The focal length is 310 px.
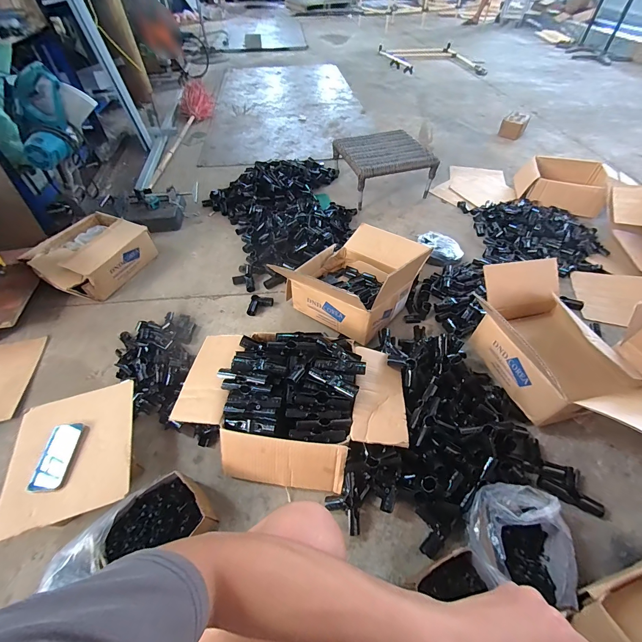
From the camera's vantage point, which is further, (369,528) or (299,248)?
(299,248)

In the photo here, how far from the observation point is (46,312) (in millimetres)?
1154

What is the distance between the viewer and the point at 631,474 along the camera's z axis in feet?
2.62

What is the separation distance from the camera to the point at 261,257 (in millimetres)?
1280

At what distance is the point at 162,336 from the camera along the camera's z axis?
3.379 feet

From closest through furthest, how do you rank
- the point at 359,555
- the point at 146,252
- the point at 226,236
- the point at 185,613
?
1. the point at 185,613
2. the point at 359,555
3. the point at 146,252
4. the point at 226,236

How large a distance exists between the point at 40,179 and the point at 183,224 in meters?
0.66

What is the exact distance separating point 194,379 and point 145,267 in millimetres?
719

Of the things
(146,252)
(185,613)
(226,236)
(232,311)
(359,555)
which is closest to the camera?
(185,613)

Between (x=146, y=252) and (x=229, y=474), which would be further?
(x=146, y=252)

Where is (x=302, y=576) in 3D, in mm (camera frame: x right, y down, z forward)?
(-17, 236, 286)

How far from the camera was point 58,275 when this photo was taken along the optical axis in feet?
3.60

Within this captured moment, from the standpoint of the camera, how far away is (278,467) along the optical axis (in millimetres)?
736

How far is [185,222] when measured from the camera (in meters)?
1.50

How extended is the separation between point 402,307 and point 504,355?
362mm

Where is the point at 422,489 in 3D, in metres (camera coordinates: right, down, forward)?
(0.220, 0.367, 0.674)

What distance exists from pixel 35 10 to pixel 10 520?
209.0 cm

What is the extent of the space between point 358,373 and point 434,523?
1.212 ft

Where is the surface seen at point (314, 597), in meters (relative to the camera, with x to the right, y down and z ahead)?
(-0.005, 0.246, 0.276)

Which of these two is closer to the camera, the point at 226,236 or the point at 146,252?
the point at 146,252

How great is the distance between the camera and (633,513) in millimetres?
741

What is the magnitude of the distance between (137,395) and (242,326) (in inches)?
15.11

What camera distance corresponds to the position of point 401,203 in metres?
1.68
